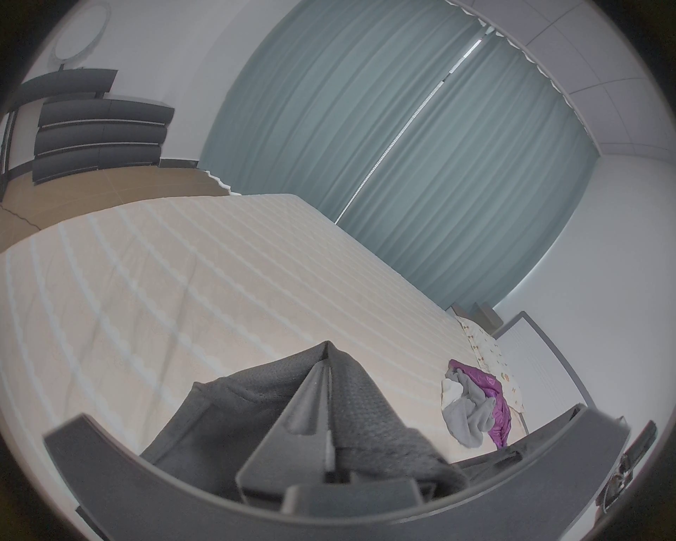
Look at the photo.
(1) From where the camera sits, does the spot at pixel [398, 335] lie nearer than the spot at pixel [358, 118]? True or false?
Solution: true
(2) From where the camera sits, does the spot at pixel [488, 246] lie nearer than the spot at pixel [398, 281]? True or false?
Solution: false
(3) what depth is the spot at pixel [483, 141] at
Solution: It's 96.0 cm away.
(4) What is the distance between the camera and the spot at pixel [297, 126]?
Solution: Maybe 121.4 cm.
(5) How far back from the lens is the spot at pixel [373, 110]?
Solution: It's 106.7 cm away.
